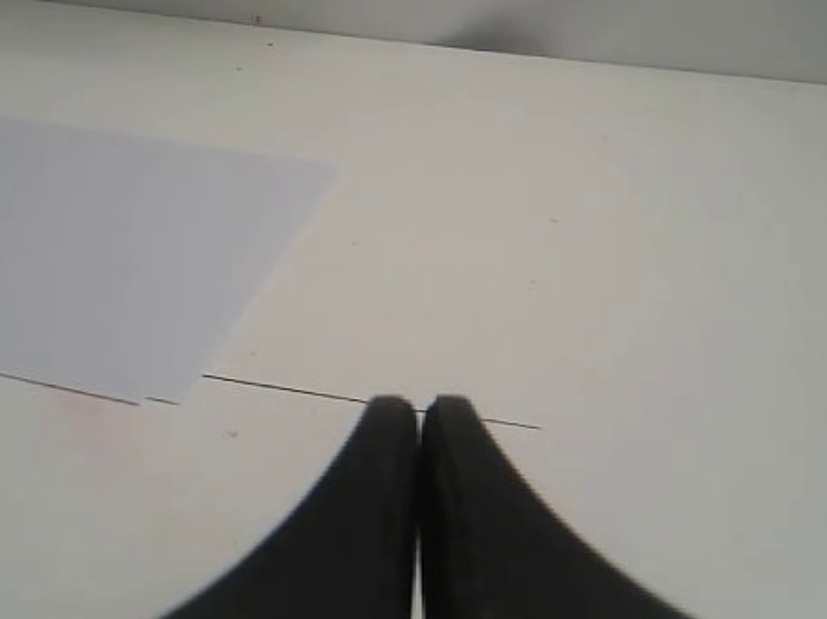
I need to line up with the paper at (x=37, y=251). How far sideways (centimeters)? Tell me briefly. I'd say 18.4 cm left.
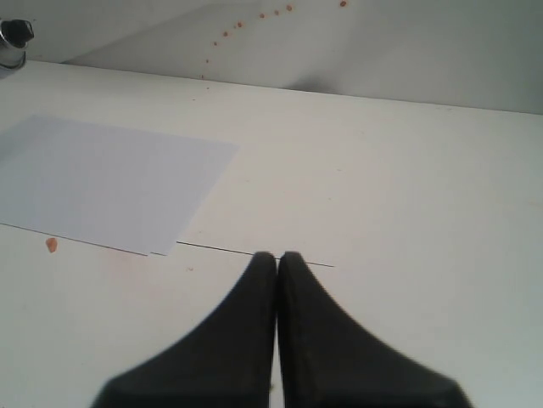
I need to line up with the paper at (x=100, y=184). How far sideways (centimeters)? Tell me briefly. I'd say 18.4 cm left.
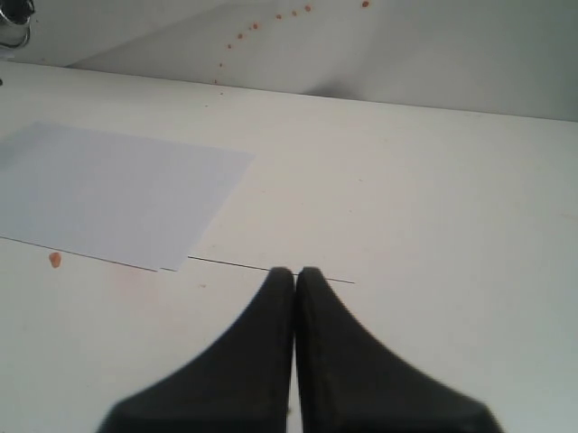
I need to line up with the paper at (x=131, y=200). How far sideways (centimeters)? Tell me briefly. I'd say 15.8 cm left.
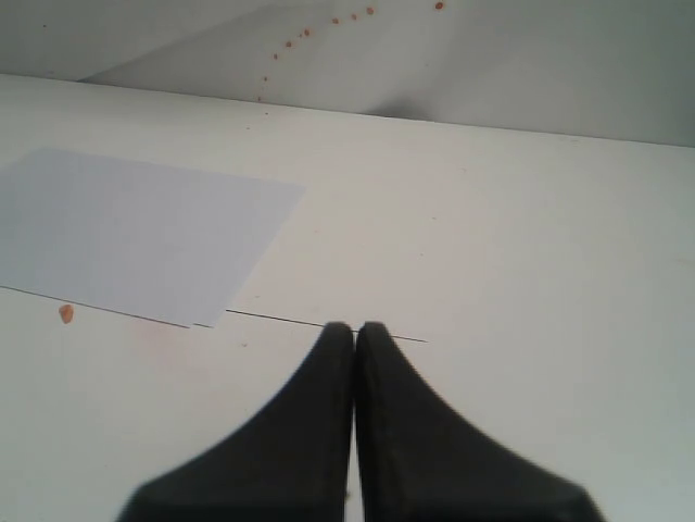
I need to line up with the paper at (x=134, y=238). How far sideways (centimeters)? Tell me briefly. I'd say 17.9 cm left.
